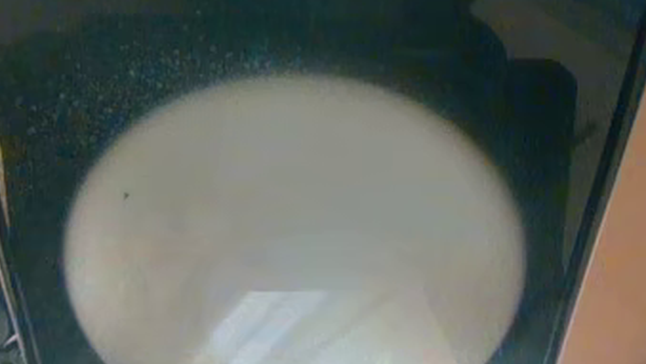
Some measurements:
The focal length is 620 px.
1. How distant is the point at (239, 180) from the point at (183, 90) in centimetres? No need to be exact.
1
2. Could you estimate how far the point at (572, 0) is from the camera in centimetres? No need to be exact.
6
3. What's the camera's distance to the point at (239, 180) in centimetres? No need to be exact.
7
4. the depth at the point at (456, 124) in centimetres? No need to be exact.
7
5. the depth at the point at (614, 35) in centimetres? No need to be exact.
7
